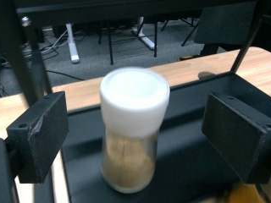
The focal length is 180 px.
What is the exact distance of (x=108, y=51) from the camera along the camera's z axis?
6.109ft

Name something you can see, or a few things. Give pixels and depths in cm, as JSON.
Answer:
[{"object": "white lid", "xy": [133, 127], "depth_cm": 14.0}]

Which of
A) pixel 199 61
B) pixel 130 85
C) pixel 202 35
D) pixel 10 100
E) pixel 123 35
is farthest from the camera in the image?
pixel 123 35

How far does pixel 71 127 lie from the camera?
285mm

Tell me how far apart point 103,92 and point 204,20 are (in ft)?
4.871

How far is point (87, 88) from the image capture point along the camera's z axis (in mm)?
380

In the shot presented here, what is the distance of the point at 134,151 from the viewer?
164mm

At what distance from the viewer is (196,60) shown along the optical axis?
1.613ft

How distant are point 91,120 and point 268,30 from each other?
117.9cm

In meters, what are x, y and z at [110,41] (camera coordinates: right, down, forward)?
(-0.229, -0.550, 1.655)

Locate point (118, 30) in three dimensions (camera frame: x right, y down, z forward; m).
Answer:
(-0.215, -0.862, 2.226)

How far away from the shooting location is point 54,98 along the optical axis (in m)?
0.090

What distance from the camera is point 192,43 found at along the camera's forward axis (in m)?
2.100

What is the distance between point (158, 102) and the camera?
13.4 cm

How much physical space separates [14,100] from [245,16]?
55.88 inches

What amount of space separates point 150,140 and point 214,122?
0.240 feet

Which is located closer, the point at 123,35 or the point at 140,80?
the point at 140,80

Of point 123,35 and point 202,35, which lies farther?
point 123,35
